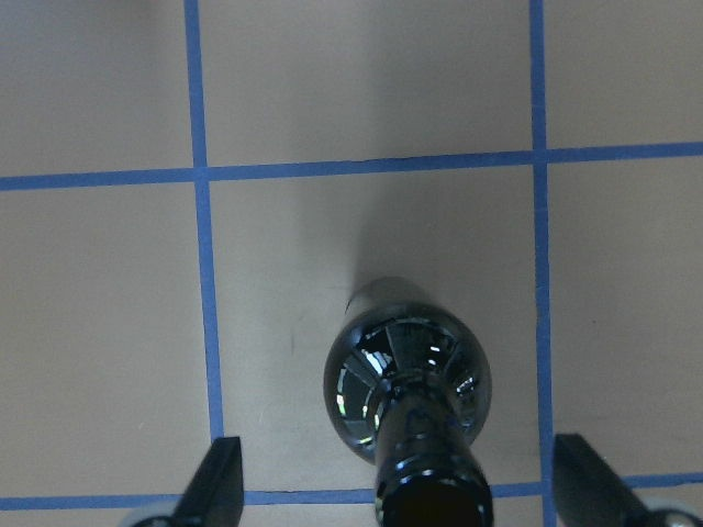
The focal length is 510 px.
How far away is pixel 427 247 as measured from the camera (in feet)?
1.172

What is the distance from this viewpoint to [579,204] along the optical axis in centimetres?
35.6

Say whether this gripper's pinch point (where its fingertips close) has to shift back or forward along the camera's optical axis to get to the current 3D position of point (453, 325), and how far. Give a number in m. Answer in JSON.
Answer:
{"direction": "forward", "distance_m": 0.061}

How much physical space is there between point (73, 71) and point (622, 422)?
0.459m

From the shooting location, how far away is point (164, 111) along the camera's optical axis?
0.351m

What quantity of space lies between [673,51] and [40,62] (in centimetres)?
43.7

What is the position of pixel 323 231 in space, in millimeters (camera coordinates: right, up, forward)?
(-23, 22, 356)

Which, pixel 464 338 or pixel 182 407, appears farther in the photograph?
pixel 182 407

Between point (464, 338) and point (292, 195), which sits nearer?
point (464, 338)

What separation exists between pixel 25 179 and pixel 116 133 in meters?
0.072

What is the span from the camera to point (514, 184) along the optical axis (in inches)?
13.97

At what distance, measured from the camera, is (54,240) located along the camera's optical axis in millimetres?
356

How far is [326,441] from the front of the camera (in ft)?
1.199

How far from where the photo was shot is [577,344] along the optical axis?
1.188 ft

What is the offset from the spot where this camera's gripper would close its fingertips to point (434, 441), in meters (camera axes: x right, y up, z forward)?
(0.011, 0.006, -0.012)

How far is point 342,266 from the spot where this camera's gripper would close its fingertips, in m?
0.206

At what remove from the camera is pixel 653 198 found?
1.167 ft

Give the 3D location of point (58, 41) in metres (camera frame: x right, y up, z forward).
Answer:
(-0.204, 0.152, 0.347)

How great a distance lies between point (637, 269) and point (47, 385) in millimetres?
428

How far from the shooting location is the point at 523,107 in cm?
35.1

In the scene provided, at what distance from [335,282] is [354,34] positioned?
0.562 feet

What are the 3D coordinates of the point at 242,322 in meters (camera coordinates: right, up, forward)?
(-0.081, -0.042, 0.360)

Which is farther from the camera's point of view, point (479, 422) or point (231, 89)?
point (231, 89)

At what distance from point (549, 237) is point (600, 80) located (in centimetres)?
11.3

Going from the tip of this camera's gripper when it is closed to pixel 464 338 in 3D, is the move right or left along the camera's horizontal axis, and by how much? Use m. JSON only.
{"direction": "right", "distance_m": 0.035}
